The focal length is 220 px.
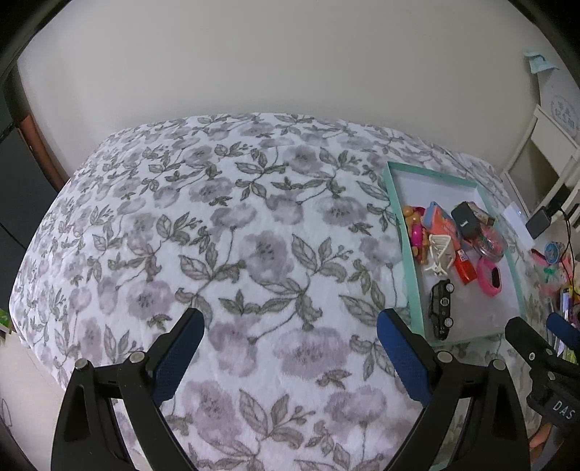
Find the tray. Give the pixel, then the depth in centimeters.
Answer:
(402,232), 26.3 centimeters

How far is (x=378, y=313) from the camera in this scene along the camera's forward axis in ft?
0.764

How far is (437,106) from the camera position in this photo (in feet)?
1.197

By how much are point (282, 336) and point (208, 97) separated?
579 millimetres

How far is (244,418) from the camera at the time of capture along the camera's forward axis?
17.4cm

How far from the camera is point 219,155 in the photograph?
382 millimetres

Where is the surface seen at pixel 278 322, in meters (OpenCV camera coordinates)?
(-0.012, 0.079, 0.231)

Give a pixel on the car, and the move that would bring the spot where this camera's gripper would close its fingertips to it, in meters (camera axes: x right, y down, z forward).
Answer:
(440, 308), offset (0.172, 0.032, 0.072)

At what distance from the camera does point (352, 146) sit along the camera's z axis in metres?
0.393

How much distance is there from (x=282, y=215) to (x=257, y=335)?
0.536 ft

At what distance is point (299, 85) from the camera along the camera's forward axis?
0.413m

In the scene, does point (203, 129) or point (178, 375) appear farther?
point (203, 129)

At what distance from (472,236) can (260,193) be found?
12.62 inches

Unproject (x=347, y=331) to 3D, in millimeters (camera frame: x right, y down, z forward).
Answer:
(63, 89, 224)

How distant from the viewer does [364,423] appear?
0.168 meters

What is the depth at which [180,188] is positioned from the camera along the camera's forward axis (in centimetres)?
33.9

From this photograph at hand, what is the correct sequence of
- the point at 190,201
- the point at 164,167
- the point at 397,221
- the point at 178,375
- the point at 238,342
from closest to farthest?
the point at 178,375, the point at 238,342, the point at 397,221, the point at 190,201, the point at 164,167

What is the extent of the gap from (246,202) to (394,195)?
217mm
